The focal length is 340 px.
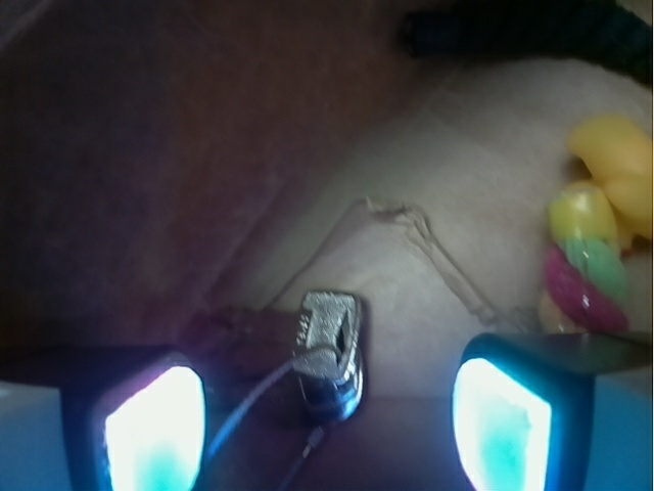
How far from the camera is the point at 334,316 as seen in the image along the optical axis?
4.06 inches

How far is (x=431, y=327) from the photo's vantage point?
0.320 ft

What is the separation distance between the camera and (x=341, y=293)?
0.350ft

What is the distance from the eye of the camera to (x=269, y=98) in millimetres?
98

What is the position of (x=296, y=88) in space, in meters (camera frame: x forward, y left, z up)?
(0.103, 0.005, 0.050)

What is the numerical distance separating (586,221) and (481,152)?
0.043m

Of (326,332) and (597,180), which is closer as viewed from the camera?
(597,180)

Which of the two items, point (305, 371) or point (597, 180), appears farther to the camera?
point (305, 371)

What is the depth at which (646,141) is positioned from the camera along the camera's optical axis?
6.7 centimetres

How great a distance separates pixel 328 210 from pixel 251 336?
0.050m

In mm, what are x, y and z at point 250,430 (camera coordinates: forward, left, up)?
(104, 19, -57)

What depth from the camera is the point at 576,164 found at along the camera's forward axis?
0.094 metres

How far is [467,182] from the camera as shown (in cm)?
10.4

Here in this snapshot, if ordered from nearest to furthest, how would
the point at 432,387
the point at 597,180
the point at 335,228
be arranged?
1. the point at 597,180
2. the point at 432,387
3. the point at 335,228

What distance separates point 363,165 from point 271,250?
43 mm

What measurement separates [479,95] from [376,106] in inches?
1.33

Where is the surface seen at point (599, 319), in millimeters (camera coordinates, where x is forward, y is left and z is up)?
(66, -60, -15)

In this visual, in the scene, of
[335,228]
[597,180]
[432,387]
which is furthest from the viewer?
[335,228]

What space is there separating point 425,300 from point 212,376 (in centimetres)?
7.3

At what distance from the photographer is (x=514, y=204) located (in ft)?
0.321

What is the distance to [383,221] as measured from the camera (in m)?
0.110

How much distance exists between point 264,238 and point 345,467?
0.251 ft
